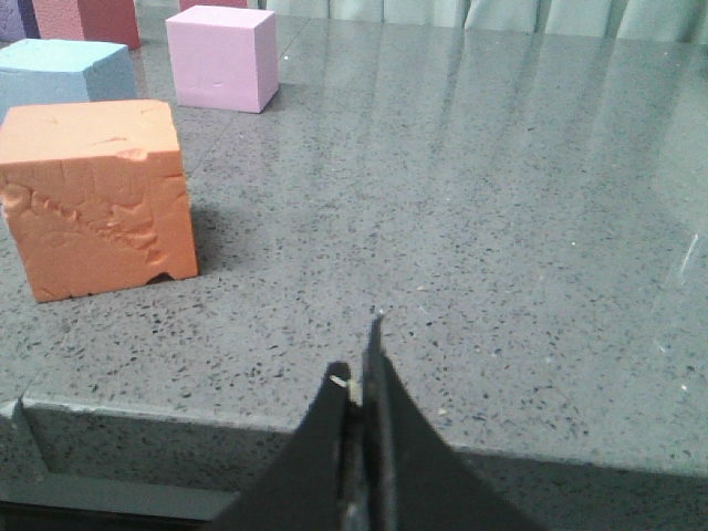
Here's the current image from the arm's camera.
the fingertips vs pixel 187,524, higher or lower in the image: higher
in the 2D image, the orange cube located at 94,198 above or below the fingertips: above
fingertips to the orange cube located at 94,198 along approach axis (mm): 99
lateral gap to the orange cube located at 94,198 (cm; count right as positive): -9.9
